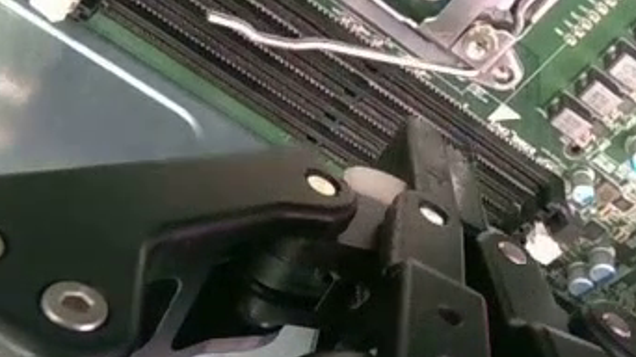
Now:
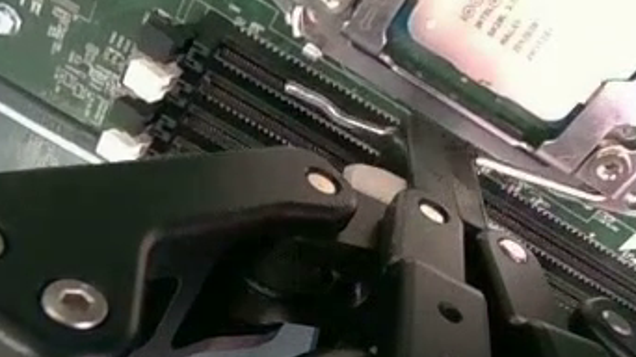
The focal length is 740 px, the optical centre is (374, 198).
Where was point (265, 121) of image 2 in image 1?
out of view
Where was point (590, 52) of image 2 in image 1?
out of view
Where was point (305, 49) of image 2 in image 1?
out of view
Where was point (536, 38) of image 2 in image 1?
out of view
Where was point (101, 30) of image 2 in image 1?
out of view
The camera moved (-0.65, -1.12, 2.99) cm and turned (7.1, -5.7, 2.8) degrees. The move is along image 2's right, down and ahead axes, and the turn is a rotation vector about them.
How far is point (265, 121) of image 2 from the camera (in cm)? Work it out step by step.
Match in image 1: out of view, so can't triangulate
Depth by eye ~ 17.3 cm
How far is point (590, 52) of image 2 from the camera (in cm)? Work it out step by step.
Match in image 1: out of view, so can't triangulate
Depth by eye ~ 14.6 cm
